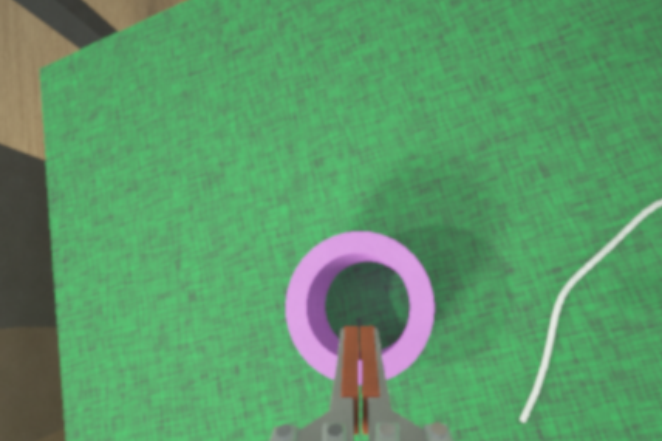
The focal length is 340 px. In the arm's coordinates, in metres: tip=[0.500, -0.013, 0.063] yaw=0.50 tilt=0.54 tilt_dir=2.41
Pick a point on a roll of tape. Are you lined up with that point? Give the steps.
Roll of tape: at (319, 282)
Going straight down, the gripper lands at: (389, 325)
Offset right in the picture ≈ -0.052 m
Offset up in the picture ≈ 0.035 m
Picture right, in the arm's axes = (cos(yaw), sin(yaw)) = (cos(0.50), sin(0.50)) = (0.878, 0.479)
Picture up, in the arm's axes = (-sin(yaw), cos(yaw)) = (-0.479, 0.878)
Move = offset right · picture right + offset up · picture up = -0.052 · (0.878, 0.479) + 0.035 · (-0.479, 0.878) = (-0.062, 0.006) m
New position = tip + move = (0.500, -0.013) + (-0.062, 0.006) = (0.438, -0.007) m
Distance to move = √((-0.062)² + 0.006²) = 0.062 m
Lined up (within 0.02 m)? 0.062 ≥ 0.02, so no
